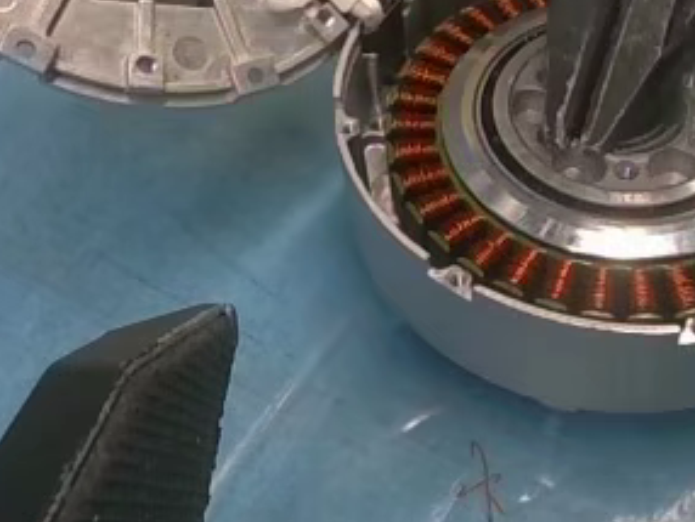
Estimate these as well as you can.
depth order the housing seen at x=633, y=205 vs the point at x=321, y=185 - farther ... The point at x=321, y=185.
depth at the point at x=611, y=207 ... 0.142 metres.
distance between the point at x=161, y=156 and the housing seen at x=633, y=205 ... 0.096 metres.
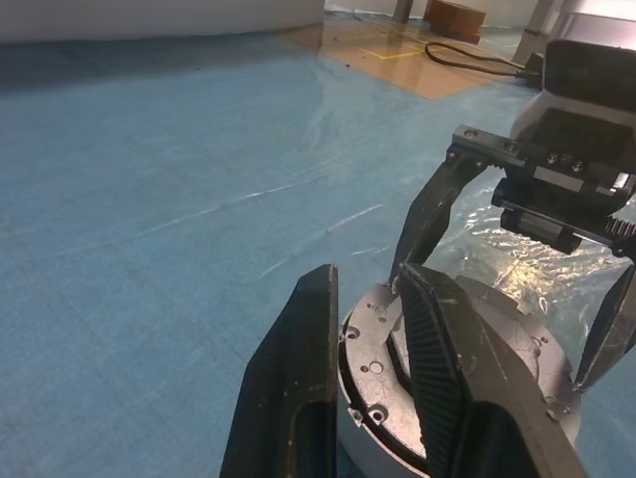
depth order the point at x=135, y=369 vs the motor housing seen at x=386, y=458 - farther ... The point at x=135, y=369.
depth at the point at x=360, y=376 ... 0.153 metres.
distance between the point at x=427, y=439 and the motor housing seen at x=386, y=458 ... 0.073 metres.
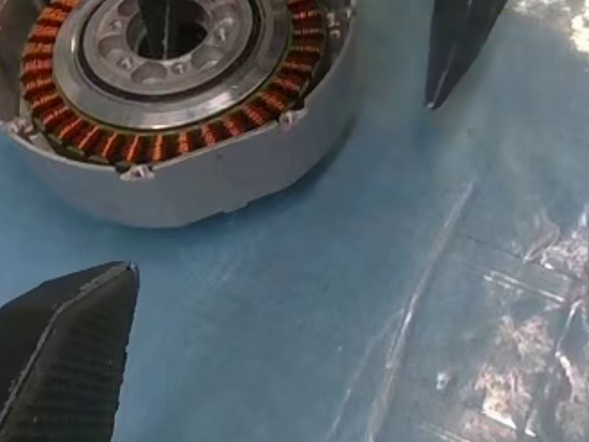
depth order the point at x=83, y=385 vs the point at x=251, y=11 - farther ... The point at x=251, y=11.
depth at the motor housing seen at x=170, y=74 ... 0.164 metres.
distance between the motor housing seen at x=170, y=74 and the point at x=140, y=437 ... 0.082 metres.
